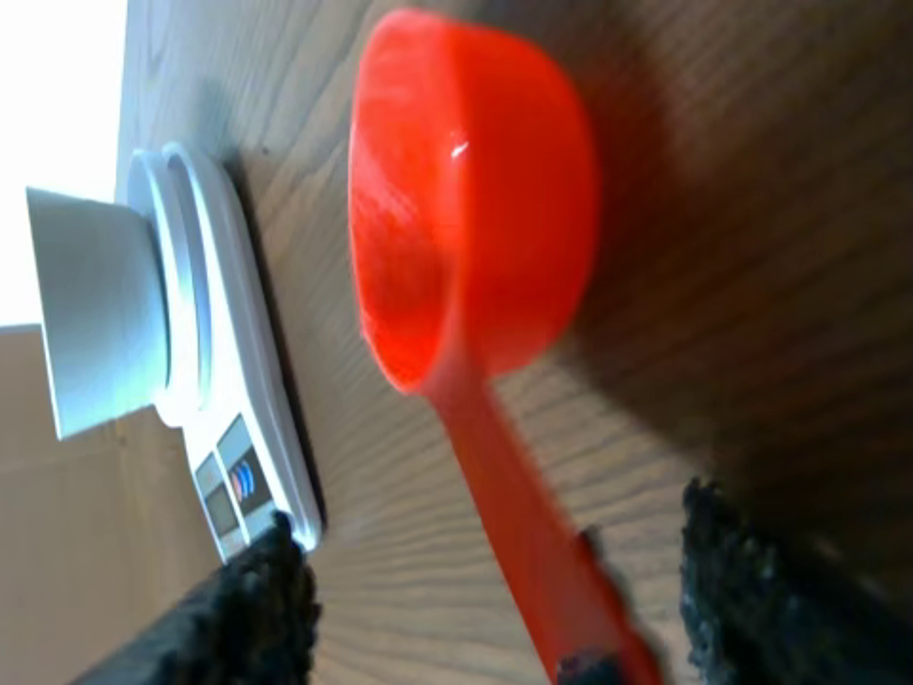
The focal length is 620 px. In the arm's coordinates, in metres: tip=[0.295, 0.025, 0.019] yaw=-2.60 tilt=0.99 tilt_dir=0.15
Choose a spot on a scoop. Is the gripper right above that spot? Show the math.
Scoop: pixel (474, 177)
Going straight down, the gripper lands at: (633, 513)
Gap right in the image: about -0.003 m
Gap up in the image: about 0.059 m
Image right, in the arm's axes = (cos(yaw), sin(yaw)) = (cos(-2.60), sin(-2.60)) = (-0.857, -0.516)
Image up, in the arm's axes = (-sin(yaw), cos(yaw)) = (0.516, -0.857)
Move = gap right * image right + gap up * image up = -0.003 * (-0.857, -0.516) + 0.059 * (0.516, -0.857) = (0.033, -0.049) m
Goal = tip + move = (0.295, 0.025) + (0.033, -0.049) = (0.328, -0.024) m
Distance to move = sqrt(0.033^2 + (-0.049)^2) = 0.059 m
Lined up (within 0.02 m)? 0.059 >= 0.02, so no
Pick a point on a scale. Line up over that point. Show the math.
Scale: pixel (158, 333)
Going straight down, the gripper lands at: (633, 513)
Gap right in the image: about -0.231 m
Gap up in the image: about 0.018 m
Image right, in the arm's axes = (cos(yaw), sin(yaw)) = (cos(-2.60), sin(-2.60)) = (-0.857, -0.516)
Image up, in the arm's axes = (-sin(yaw), cos(yaw)) = (0.516, -0.857)
Move = gap right * image right + gap up * image up = -0.231 * (-0.857, -0.516) + 0.018 * (0.516, -0.857) = (0.207, 0.104) m
Goal = tip + move = (0.295, 0.025) + (0.207, 0.104) = (0.502, 0.129) m
Distance to move = sqrt(0.207^2 + 0.104^2) = 0.232 m
Lined up already (within 0.02 m)? 0.232 >= 0.02, so no
